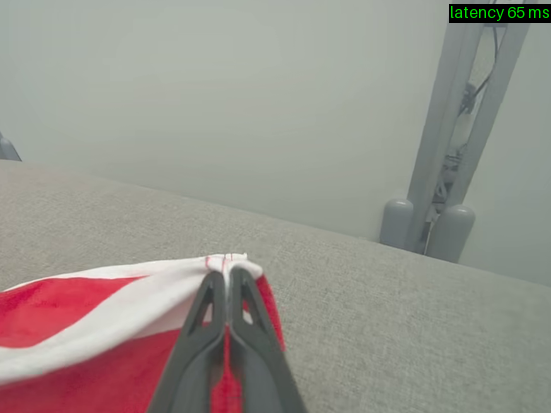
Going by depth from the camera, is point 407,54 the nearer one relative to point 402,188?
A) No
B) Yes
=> B) Yes
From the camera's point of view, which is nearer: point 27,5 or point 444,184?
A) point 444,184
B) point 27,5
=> A) point 444,184
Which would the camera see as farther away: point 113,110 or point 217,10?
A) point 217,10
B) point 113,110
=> B) point 113,110
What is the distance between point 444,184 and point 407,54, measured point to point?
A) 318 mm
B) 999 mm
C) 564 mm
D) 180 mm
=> D) 180 mm
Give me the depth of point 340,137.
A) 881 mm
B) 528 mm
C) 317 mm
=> B) 528 mm
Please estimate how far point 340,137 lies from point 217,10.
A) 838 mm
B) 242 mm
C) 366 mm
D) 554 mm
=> B) 242 mm
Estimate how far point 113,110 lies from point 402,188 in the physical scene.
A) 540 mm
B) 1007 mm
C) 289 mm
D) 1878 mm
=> A) 540 mm
